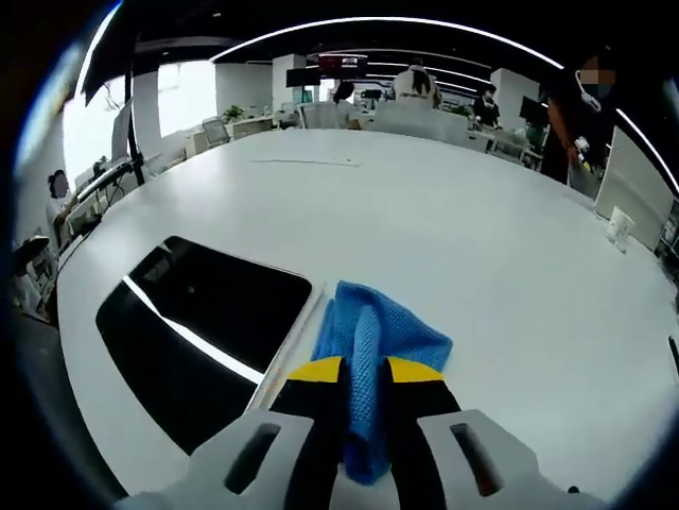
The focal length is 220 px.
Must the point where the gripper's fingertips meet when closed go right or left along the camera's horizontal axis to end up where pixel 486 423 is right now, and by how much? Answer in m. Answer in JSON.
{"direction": "right", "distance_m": 0.033}

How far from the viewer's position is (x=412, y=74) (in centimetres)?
164.7

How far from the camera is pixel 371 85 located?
4695 millimetres

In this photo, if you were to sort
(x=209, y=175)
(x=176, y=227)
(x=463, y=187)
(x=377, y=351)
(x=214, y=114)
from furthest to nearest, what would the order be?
(x=214, y=114) → (x=209, y=175) → (x=463, y=187) → (x=176, y=227) → (x=377, y=351)

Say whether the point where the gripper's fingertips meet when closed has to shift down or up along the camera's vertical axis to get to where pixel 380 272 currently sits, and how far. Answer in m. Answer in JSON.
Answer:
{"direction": "up", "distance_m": 0.041}

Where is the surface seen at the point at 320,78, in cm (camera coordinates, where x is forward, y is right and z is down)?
(215.8, -39.8, -226.8)

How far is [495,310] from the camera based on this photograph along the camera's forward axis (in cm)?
15.4

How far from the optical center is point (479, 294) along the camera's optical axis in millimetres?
168

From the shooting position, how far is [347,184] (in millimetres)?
350

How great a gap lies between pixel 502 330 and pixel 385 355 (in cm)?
10.2

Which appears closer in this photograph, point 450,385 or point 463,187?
point 450,385

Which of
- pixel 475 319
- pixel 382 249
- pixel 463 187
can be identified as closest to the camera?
pixel 475 319

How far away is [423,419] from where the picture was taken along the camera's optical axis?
5.6 centimetres

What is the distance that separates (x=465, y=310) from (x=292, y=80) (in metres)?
4.441

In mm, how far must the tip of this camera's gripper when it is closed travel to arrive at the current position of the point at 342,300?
34

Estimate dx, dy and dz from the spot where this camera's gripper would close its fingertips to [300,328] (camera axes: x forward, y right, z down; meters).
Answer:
(0.010, -0.045, -0.007)

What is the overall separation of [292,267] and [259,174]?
30.7 centimetres

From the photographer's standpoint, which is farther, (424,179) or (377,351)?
(424,179)

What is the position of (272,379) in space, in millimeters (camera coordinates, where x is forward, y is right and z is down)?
(107, -46, 71)

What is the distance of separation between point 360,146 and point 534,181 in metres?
0.622

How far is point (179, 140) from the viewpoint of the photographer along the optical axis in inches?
127.76

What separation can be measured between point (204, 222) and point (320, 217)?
0.168m

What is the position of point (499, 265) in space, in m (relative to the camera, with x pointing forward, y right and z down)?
(0.199, 0.156, 0.010)

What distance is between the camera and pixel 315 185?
347 millimetres

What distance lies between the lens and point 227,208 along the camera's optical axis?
28.7 cm

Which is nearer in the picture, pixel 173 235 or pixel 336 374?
pixel 336 374

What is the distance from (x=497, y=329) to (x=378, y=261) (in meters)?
0.120
